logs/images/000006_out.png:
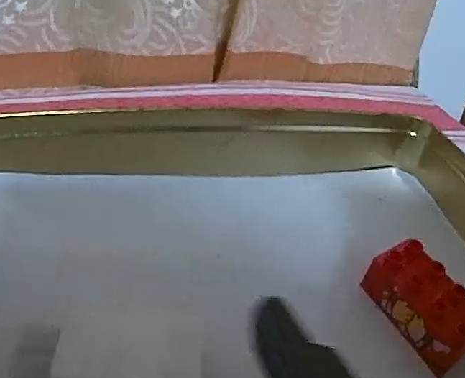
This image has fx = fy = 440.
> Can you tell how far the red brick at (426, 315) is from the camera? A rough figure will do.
Looks like 18cm.
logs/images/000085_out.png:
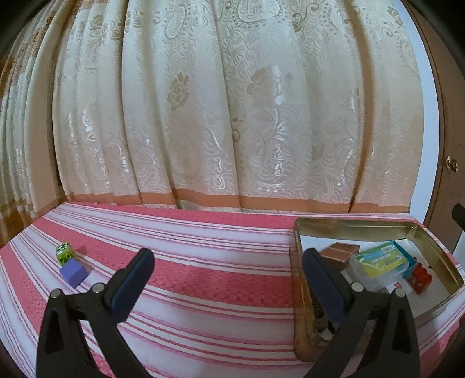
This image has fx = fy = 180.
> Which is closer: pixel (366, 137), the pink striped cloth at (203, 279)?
That would be the pink striped cloth at (203, 279).
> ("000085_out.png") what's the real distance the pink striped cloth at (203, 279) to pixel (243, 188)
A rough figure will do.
22cm or so.
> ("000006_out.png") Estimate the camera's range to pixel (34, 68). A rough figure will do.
Estimated at 30cm.
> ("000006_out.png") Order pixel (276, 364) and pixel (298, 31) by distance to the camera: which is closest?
Going with pixel (276, 364).
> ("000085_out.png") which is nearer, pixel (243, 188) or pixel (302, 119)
Going with pixel (302, 119).
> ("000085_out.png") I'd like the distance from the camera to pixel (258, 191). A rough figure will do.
It's 38cm away.
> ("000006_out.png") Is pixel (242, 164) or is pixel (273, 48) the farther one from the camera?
My answer is pixel (273, 48).
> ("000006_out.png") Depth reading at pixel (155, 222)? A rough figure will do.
Depth: 21cm.
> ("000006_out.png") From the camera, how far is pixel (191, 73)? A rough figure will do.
Depth: 36cm.
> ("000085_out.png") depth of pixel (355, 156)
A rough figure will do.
About 30cm.
